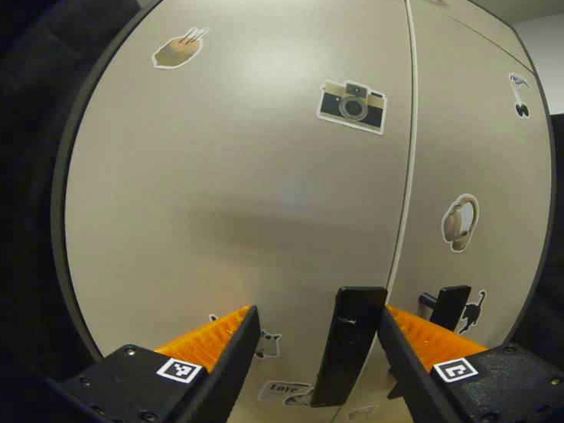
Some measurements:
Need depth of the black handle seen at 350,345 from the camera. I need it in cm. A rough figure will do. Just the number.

13

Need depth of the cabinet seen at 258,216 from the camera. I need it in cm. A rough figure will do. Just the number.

14

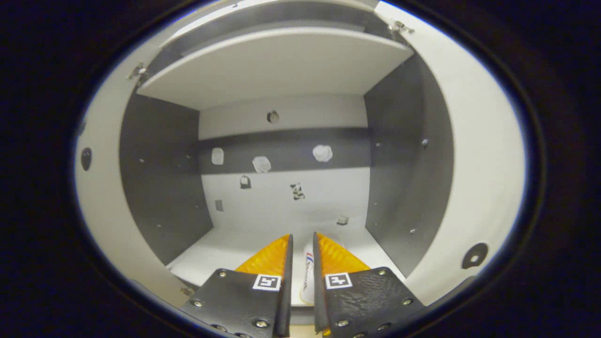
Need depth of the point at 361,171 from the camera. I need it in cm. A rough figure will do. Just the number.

40

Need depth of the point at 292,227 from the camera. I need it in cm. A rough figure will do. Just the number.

42

